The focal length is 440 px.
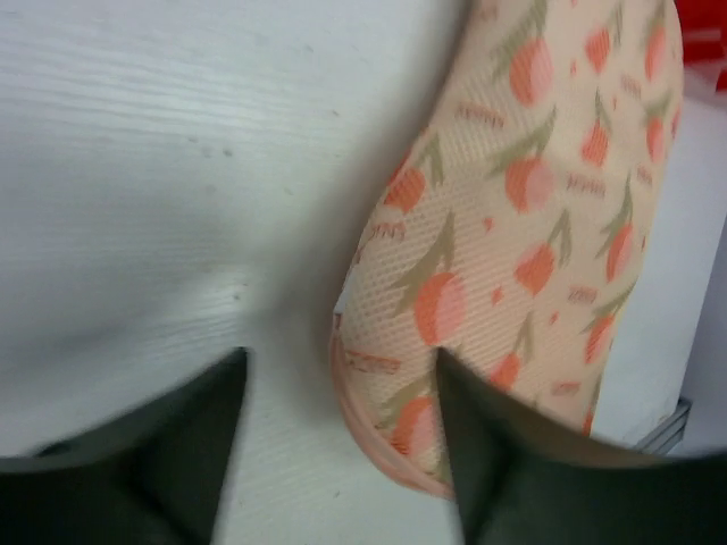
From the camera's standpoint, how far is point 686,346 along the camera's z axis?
2.156 feet

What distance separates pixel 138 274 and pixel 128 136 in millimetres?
47

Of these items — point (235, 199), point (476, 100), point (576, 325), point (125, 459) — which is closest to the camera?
point (125, 459)

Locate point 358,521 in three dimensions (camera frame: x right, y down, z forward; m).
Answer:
(-0.008, 0.150, 0.269)

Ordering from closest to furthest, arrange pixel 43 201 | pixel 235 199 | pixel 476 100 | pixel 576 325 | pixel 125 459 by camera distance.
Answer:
1. pixel 125 459
2. pixel 43 201
3. pixel 235 199
4. pixel 476 100
5. pixel 576 325

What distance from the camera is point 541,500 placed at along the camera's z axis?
0.05m

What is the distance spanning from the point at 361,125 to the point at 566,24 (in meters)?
0.11

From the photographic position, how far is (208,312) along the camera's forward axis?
6.98 inches

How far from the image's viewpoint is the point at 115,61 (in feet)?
0.45

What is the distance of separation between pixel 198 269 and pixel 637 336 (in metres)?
0.51

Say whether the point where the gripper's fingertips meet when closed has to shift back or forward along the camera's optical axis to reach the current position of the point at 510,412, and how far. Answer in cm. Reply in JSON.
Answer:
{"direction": "back", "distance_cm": 6.1}

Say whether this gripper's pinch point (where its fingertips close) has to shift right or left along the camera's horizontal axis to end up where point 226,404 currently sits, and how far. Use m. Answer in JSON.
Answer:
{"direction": "left", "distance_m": 0.022}

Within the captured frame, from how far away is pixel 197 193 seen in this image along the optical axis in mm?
163

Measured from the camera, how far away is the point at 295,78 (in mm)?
177

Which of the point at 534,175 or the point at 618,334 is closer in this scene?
the point at 534,175

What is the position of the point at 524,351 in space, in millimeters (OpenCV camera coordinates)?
(75, 37, 215)

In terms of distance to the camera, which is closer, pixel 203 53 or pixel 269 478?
pixel 203 53

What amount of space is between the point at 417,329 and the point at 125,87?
0.435 feet

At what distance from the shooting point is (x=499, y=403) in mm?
94

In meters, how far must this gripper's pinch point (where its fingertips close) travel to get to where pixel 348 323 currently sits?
0.03

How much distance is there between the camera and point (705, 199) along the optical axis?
1.786 feet

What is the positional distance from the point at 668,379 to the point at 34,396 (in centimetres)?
74.1

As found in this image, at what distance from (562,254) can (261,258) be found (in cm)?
14.8

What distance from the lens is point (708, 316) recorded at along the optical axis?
68.3cm

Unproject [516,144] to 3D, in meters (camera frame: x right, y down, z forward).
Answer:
(0.065, -0.059, 0.199)

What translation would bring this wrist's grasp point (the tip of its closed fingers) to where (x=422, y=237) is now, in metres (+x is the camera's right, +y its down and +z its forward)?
(0.029, -0.040, 0.034)

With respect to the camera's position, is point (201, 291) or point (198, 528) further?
point (201, 291)
